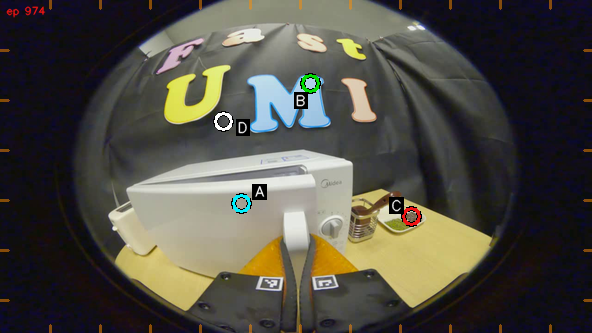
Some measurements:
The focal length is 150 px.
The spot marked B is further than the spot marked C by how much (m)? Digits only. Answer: 0.210
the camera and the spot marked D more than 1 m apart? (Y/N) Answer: N
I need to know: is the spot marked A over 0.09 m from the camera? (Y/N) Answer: Y
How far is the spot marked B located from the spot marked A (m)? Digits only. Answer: 0.693
